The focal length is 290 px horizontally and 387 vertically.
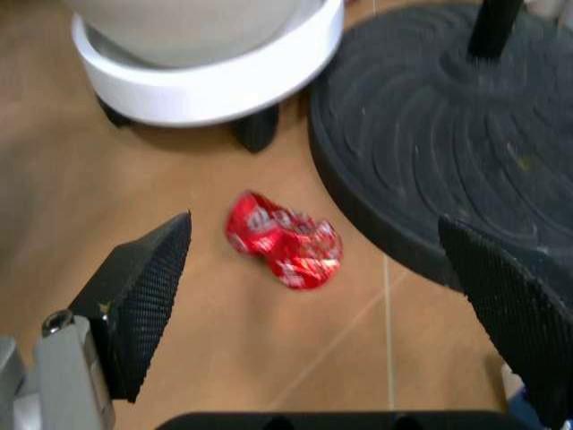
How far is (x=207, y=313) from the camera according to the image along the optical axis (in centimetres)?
28.5

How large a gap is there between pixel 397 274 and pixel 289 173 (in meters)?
0.16

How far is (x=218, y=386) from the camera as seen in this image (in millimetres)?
253

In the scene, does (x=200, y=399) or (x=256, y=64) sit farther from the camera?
(x=256, y=64)

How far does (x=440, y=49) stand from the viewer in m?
0.37

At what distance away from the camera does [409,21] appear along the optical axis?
41.9 centimetres

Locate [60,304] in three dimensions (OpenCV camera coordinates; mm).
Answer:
(-235, 68, 300)

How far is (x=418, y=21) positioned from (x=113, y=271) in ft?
1.53

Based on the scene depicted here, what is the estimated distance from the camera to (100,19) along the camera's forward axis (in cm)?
29.5

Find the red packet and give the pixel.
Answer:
(285, 243)

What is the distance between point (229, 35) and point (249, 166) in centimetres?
11.9

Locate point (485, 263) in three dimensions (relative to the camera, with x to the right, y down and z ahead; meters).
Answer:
(0.064, 0.011, 0.092)

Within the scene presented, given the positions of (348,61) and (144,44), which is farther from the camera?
(348,61)

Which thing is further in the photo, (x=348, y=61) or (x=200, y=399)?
(x=348, y=61)

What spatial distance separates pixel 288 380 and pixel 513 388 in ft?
0.59

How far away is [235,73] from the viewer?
31.5 cm

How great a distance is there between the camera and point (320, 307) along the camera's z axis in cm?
28.0

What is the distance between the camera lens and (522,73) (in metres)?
0.33
